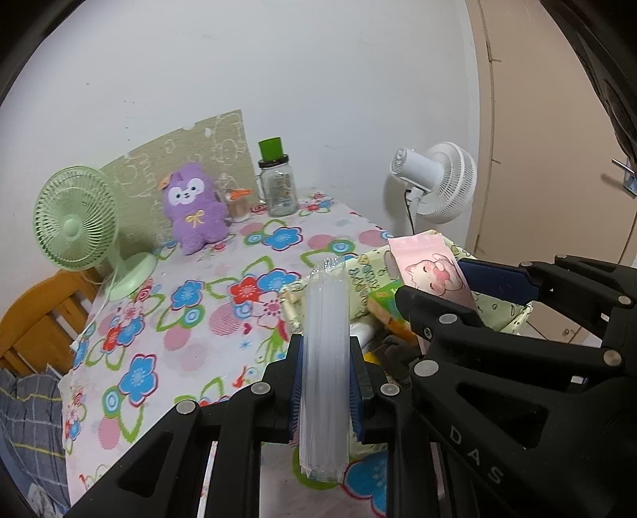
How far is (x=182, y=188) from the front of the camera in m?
0.479

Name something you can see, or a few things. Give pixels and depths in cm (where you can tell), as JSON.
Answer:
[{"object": "purple plush toy", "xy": [193, 207], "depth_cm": 48.1}, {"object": "green desk fan", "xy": [76, 223]}, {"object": "flowered tablecloth", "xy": [199, 319], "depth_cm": 34.7}, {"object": "pink pack", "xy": [430, 271], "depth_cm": 13.2}, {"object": "green lid", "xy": [271, 149], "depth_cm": 48.2}, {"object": "small orange-topped jar", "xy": [239, 205], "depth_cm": 56.7}]

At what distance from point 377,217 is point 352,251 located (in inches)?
21.13

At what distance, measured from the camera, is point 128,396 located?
9.53 inches

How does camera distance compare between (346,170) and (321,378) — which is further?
(346,170)

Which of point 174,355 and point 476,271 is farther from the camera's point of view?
point 174,355

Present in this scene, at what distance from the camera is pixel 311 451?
0.086 metres

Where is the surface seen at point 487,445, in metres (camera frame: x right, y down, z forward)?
(0.033, 0.033, 0.032)

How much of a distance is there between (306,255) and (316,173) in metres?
0.384

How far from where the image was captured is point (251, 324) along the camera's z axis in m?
0.329

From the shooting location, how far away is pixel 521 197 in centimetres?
78.4

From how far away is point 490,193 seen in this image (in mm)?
946

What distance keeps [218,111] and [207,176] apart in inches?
7.07

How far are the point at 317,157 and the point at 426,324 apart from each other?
2.281 feet

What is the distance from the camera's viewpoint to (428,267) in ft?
0.436

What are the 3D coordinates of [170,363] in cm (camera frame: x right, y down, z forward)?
(-21.4, 12.1, 28.7)

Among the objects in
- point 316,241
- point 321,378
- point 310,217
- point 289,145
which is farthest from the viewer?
point 289,145

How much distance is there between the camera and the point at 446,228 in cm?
114.4
